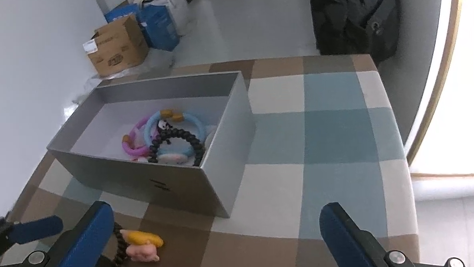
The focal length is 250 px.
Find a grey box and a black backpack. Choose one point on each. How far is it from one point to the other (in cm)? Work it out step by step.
Grey box: at (87, 147), depth ≈ 25.5 cm
Black backpack: at (354, 11), depth ≈ 33.9 cm
Gap across the image ≈ 44.3 cm
Depth gap = 33.9 - 25.5 = 8.4 cm
Distance = √(gap across the image² + depth gap²) = √(44.3² + 8.4²) = 45.1 cm
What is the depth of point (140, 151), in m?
0.23
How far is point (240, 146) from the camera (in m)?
0.19
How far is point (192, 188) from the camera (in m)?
0.15
